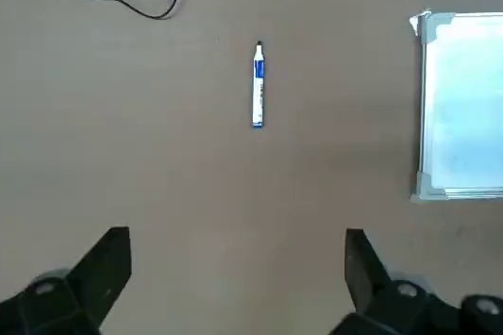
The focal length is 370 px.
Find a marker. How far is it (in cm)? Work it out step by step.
Location: (259, 58)
Edges: (257, 127), (259, 42)
Span in the image = √((259 − 257)² + (127 − 42)²) = 85 px
True span ≈ 13.6 cm
Depth = focal length × true span ÷ span in the image = 370 × 13.6 ÷ 85 = 59.2 cm
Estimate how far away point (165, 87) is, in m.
0.59
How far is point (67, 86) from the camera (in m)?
0.60
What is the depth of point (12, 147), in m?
0.61
